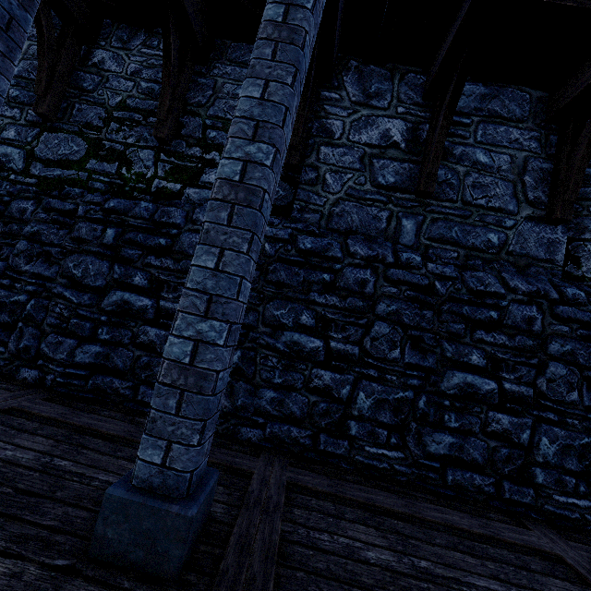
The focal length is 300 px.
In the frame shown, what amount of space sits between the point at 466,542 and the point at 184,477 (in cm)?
266

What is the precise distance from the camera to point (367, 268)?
4.07 metres

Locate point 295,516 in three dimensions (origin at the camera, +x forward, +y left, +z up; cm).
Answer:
(247, 0, -185)

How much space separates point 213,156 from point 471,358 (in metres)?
4.78

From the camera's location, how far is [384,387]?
12.0 ft

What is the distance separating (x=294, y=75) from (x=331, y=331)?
275 centimetres

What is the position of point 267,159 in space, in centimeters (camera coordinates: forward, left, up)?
(199, 19, 92)

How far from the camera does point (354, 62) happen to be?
15.6ft

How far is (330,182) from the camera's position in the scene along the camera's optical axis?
4531 millimetres

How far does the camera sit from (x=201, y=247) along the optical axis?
193 centimetres

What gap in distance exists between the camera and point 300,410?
3641mm

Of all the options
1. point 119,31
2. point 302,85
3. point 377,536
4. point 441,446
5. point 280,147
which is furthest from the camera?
point 119,31

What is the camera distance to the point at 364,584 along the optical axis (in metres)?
1.95

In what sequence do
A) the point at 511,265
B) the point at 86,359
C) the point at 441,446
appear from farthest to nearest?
the point at 511,265
the point at 86,359
the point at 441,446

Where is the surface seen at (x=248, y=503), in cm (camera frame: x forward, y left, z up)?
(244, 39, -172)

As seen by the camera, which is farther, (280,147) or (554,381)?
(554,381)

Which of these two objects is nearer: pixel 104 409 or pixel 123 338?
pixel 104 409

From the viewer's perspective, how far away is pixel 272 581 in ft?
5.79

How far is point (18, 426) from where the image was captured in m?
2.85

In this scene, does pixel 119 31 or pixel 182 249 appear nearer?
pixel 182 249

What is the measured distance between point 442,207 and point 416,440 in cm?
328

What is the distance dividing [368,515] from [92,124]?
6711 millimetres

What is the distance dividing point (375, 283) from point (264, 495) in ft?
9.02
